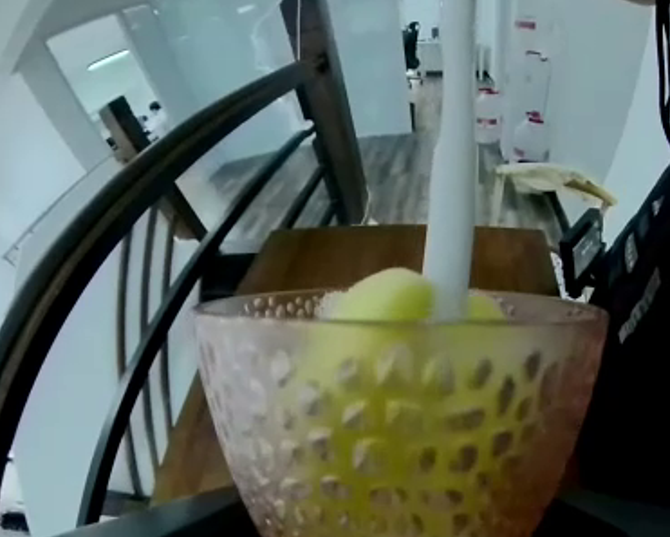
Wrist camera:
- Need the farther of pixel (441, 501) and pixel (203, 395) from the camera. Format: JSON
- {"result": "pixel (203, 395)"}
- Are the camera and the cup at (403, 456) separated by more than 0.02 m? Format: JSON
- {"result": true}
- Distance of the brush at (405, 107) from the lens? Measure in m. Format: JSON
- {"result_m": null}
